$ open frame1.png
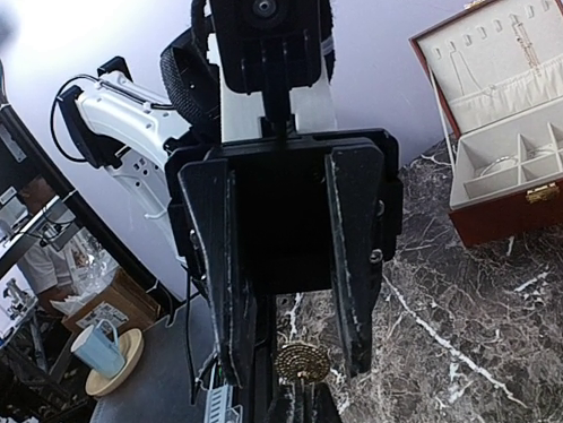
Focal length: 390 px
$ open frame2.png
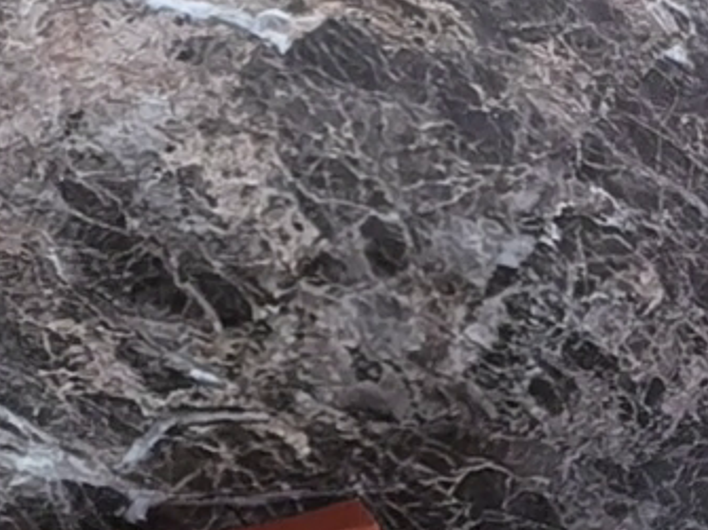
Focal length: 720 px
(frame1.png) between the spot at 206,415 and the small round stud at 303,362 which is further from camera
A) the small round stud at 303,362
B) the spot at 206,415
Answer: B)
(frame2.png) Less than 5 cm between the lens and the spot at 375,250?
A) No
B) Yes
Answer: A)
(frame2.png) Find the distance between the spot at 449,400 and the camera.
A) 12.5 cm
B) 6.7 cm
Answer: A)
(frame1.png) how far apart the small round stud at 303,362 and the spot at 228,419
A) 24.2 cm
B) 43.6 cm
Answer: B)
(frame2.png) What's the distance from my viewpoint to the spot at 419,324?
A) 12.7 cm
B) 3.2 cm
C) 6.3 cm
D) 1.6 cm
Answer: A)
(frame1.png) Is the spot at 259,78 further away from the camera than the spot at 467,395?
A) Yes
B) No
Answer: B)
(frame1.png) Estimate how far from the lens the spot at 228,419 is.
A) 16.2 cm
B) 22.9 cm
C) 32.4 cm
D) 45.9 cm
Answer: D)
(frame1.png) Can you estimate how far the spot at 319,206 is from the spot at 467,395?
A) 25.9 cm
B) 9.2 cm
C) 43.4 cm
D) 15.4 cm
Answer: A)
